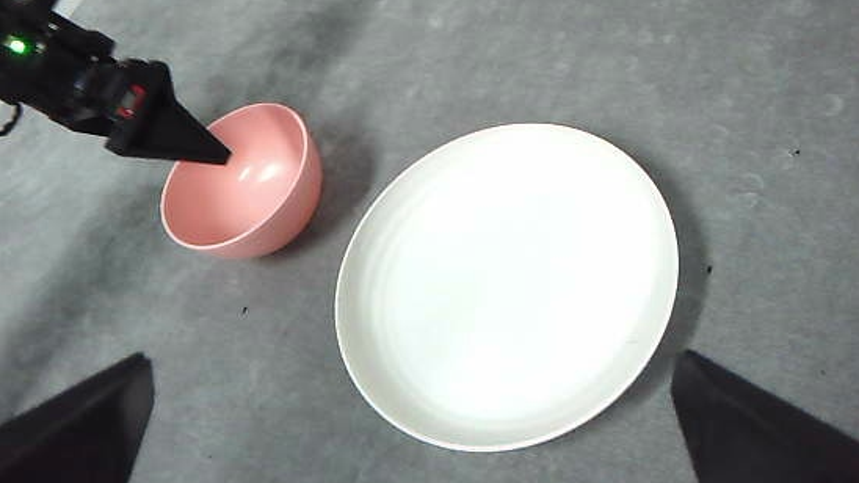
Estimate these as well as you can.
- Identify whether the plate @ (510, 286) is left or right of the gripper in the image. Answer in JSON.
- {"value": "right"}
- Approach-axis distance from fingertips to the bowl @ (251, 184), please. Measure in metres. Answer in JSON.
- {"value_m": 0.408}
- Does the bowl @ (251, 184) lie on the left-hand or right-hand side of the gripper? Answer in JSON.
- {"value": "left"}
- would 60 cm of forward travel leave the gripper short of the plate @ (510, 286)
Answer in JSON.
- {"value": false}
